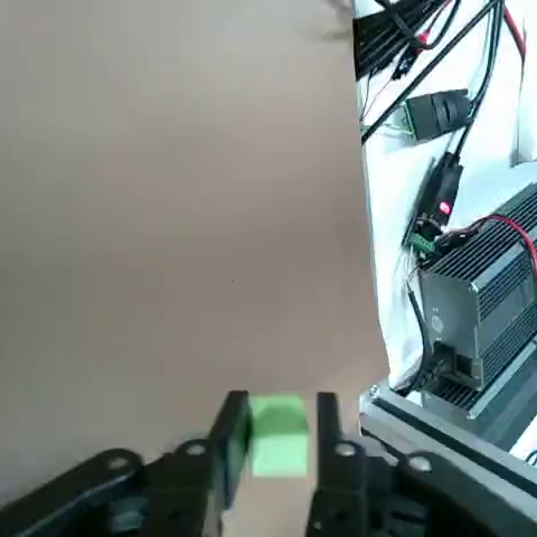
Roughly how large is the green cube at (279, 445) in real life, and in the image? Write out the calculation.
Real span: about 2.7 cm
Edges: (279, 395), (279, 478)
Span in the image = 478 - 395 = 83 px
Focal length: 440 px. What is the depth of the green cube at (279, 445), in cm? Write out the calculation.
Depth = focal length * real span / span in the image = 440 * 2.7 / 83 = 14.3 cm
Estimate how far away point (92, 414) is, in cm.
22.3
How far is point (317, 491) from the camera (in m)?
0.085
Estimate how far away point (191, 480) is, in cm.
9.3
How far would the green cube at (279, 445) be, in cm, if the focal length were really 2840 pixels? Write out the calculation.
Depth = focal length * real span / span in the image = 2840 * 2.7 / 83 = 92.4 cm
